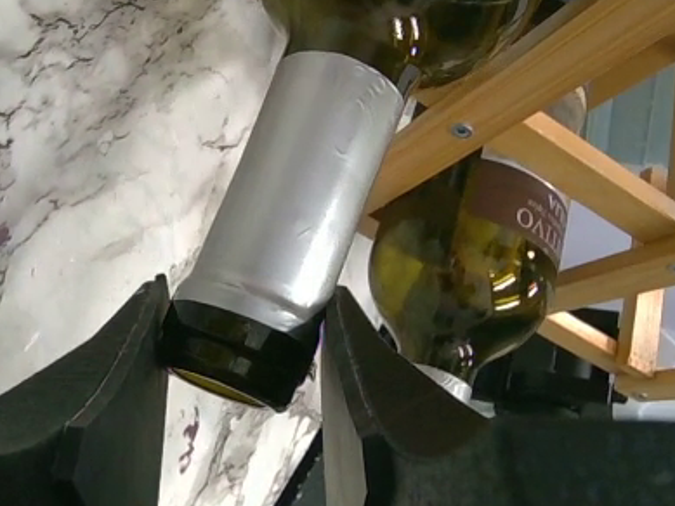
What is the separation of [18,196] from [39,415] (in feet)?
0.346

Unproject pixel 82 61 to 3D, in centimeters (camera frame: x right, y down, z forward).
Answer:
(-7.0, -5.3, 17.9)

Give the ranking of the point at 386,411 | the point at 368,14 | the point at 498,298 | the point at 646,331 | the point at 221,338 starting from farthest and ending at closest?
1. the point at 646,331
2. the point at 498,298
3. the point at 368,14
4. the point at 221,338
5. the point at 386,411

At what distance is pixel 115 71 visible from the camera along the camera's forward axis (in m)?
0.191

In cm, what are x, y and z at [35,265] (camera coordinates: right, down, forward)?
(-8.0, 0.4, 17.4)

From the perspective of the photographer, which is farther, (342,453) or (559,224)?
(559,224)

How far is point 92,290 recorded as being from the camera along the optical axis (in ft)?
0.646

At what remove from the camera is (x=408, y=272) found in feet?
0.867

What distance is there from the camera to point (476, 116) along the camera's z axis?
0.716ft

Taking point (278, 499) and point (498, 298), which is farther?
point (278, 499)

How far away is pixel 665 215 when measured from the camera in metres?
0.255

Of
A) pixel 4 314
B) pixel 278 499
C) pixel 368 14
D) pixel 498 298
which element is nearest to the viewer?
pixel 368 14

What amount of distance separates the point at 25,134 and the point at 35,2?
1.30 inches

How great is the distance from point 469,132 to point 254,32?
0.313ft

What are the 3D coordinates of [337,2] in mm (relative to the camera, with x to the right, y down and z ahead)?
(0, -54, 144)

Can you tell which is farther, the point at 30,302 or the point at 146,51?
the point at 146,51

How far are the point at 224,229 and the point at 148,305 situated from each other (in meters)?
0.021

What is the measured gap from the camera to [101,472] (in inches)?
3.30

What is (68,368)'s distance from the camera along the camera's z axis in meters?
0.094

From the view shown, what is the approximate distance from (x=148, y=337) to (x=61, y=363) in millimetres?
18

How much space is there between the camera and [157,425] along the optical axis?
0.122 m

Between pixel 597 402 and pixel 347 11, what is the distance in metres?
0.375

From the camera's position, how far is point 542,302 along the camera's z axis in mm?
272
